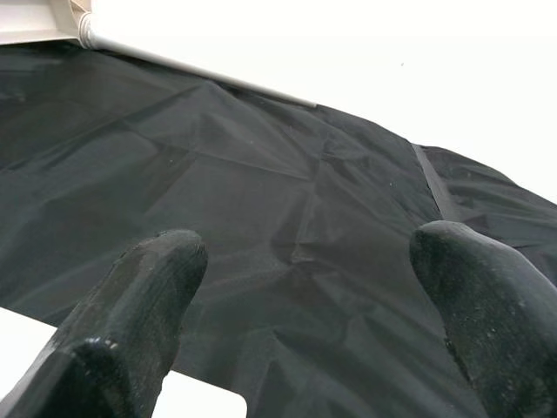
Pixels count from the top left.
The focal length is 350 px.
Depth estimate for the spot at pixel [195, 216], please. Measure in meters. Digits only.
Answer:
0.238
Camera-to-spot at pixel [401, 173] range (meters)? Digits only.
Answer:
0.389
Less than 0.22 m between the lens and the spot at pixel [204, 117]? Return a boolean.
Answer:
false
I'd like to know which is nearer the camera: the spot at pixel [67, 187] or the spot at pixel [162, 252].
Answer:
spot at pixel [162, 252]
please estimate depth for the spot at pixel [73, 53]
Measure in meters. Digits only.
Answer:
0.478
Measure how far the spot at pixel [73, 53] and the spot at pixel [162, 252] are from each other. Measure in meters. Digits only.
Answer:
0.521
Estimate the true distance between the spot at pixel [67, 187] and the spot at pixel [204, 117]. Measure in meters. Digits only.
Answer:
0.177
